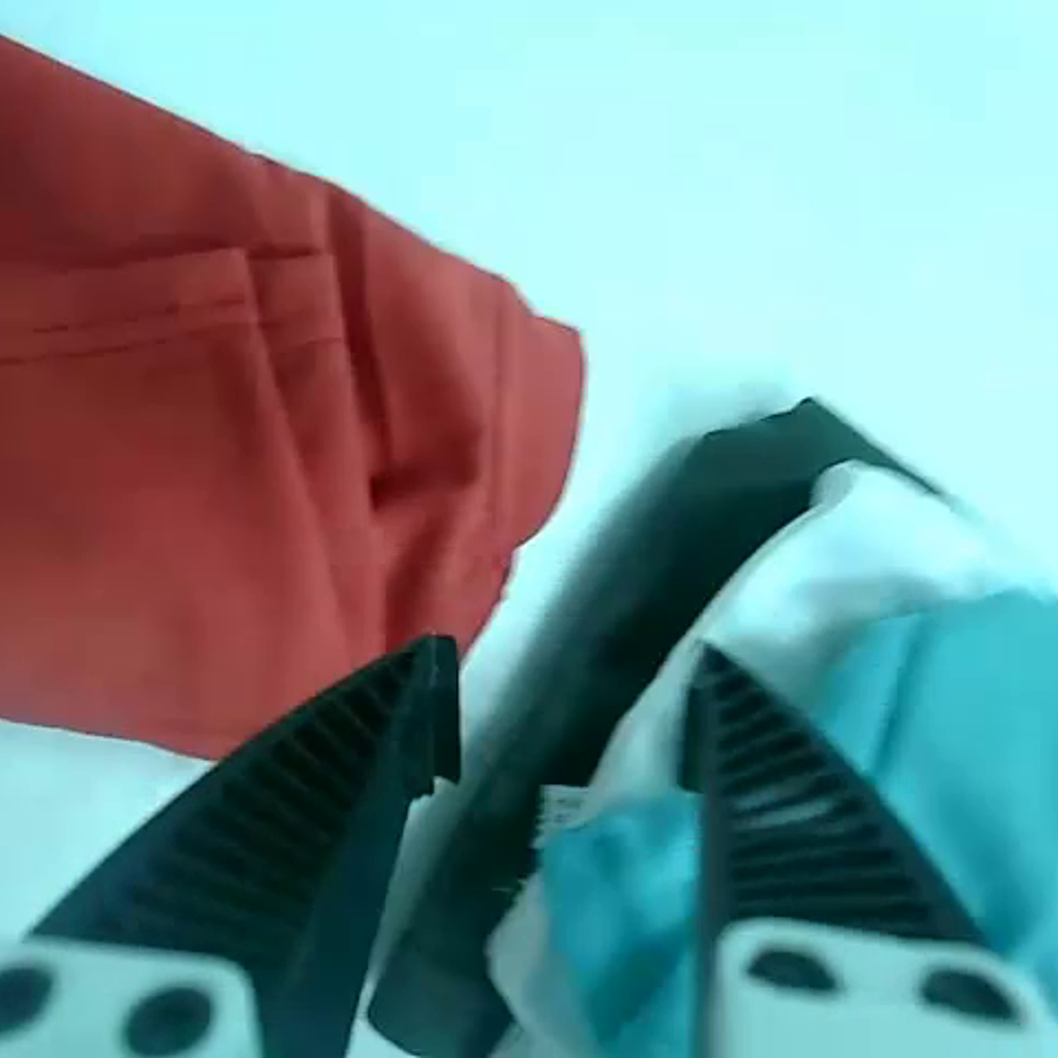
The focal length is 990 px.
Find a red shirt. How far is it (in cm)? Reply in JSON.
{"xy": [162, 435], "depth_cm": 18.7}
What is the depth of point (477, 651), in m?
0.220
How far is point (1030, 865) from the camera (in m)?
0.171
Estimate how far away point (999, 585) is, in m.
0.205
